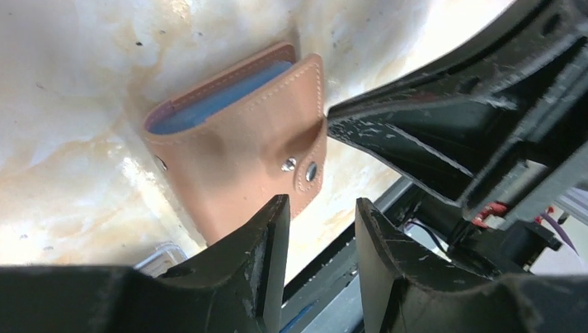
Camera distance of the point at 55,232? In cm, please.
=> around 14.1 cm
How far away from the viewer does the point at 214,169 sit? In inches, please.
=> around 5.8 in
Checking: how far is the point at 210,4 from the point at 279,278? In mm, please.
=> around 96 mm
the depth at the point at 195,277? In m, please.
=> around 0.069 m
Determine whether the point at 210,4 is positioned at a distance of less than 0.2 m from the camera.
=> yep
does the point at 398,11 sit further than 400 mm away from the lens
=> nope
